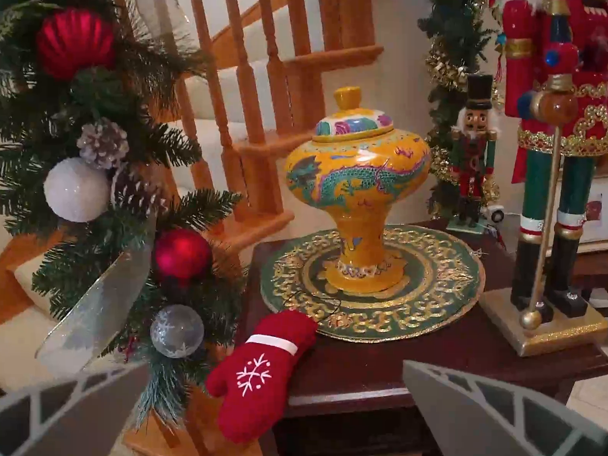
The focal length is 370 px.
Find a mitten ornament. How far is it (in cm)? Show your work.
Location: (259, 375)
Endpoints: (217, 423), (317, 323)
Size in pixels = √((317 − 217)² + (423 − 323)²) = 141 px
Physical size ≈ 12.2 cm
Depth = focal length × physical size ÷ size in pixels = 370 × 12.2 ÷ 141 = 32.0 cm
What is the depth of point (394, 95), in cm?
100.4
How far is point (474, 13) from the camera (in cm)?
79.0
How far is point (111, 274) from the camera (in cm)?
42.3
